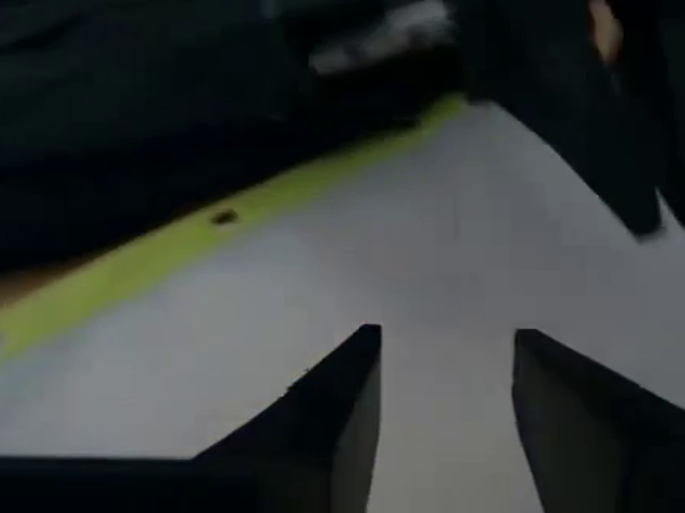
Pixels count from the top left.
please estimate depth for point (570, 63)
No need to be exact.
13 cm
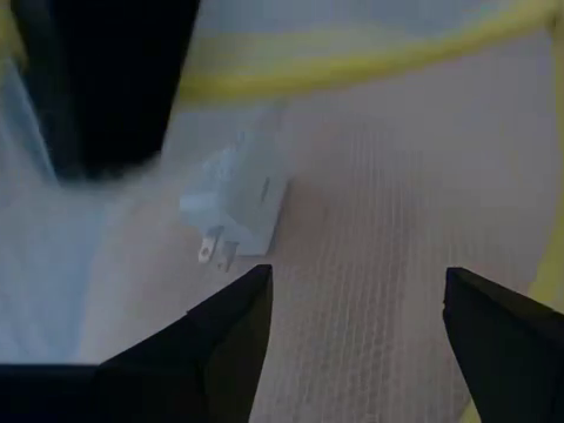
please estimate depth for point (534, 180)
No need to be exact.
14 cm
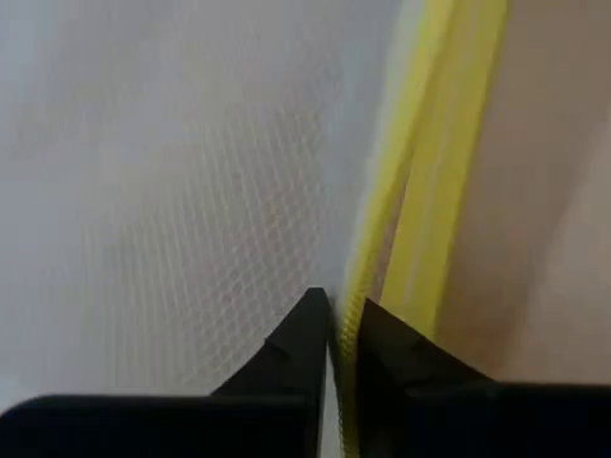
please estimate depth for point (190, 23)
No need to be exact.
14 cm
